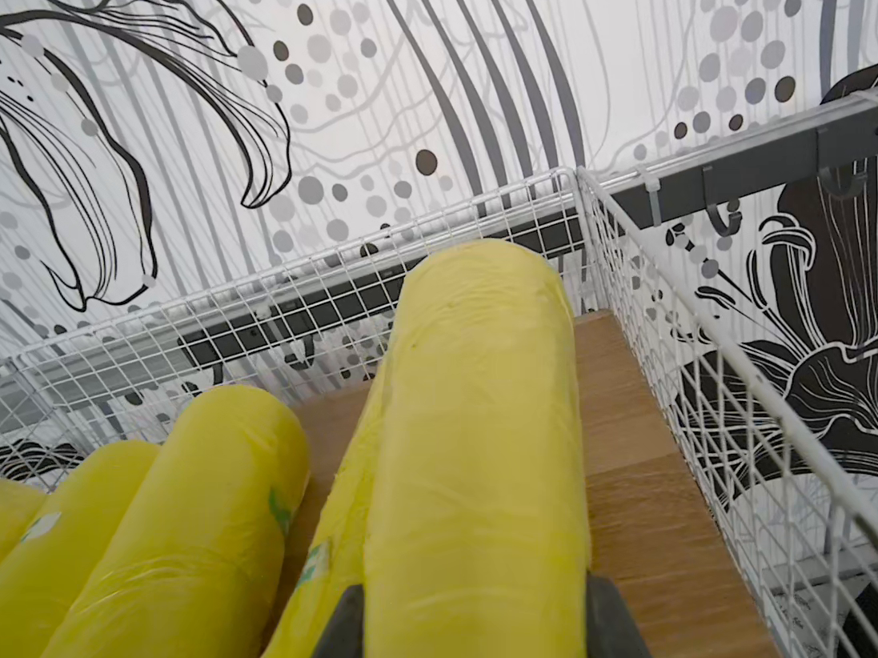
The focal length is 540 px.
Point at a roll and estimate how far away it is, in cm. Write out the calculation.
Position in the image: (479, 514)
Endpoints: (369, 509), (586, 506)
Apparent span = √((586 − 369)² + (509 − 506)²) = 217 px
Physical span ≈ 3.7 cm
Distance = focal length × physical span ÷ apparent span = 540 × 3.7 ÷ 217 = 9.2 cm
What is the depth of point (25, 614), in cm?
15.8
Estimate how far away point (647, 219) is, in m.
0.34
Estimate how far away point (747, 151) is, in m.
0.33
